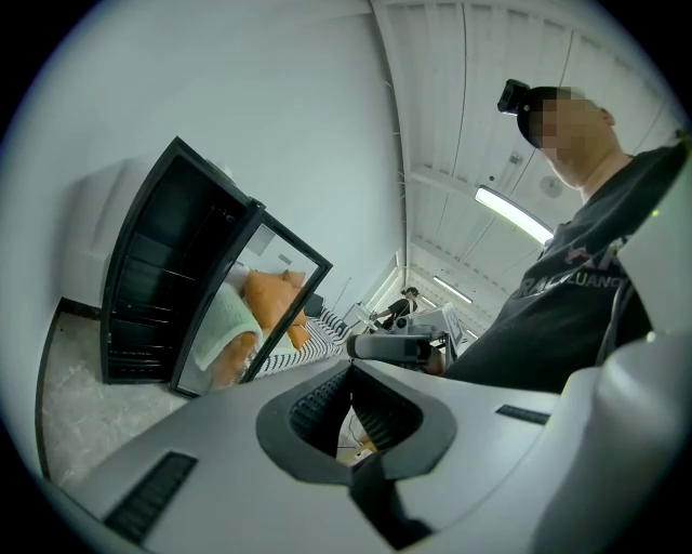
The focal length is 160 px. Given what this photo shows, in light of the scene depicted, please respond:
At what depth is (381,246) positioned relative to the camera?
9.727 feet

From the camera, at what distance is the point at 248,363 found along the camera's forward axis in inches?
26.99

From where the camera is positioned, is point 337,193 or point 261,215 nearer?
point 261,215

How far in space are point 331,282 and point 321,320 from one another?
552mm

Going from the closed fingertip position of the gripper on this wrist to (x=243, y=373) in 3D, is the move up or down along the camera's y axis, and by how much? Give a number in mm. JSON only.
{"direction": "down", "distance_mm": 438}

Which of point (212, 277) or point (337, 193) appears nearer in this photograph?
point (212, 277)

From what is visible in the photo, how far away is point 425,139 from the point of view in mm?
1532

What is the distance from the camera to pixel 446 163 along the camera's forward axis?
5.448ft

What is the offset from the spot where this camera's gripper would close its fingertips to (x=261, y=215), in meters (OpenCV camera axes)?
(-0.325, -0.279, 0.418)

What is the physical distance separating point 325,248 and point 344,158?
0.969 m

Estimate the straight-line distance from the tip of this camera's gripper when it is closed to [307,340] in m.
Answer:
1.313

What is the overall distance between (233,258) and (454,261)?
3.945 m

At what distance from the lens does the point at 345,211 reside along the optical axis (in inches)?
69.64

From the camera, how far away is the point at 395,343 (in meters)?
0.176

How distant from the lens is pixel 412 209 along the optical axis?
2.825m

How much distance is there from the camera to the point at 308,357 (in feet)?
3.696

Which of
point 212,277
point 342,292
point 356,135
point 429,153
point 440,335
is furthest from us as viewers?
point 342,292

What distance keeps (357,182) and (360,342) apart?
185.8 cm

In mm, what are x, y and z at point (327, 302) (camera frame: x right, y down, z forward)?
(-344, 382, 2531)

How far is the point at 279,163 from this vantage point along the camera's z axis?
95.6 centimetres

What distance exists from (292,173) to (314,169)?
209 millimetres

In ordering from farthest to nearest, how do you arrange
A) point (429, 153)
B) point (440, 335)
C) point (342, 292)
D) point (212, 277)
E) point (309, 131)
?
point (342, 292) → point (429, 153) → point (309, 131) → point (212, 277) → point (440, 335)

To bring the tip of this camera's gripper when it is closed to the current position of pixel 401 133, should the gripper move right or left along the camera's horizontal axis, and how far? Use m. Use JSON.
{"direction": "right", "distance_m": 0.609}

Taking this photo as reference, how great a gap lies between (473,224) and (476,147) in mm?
1277

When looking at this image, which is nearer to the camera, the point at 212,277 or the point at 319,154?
the point at 212,277

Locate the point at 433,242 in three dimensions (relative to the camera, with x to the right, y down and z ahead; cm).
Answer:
(190.9, -80.3, 343.0)

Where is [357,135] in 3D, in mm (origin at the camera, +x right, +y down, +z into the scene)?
(79, -1356, 1262)
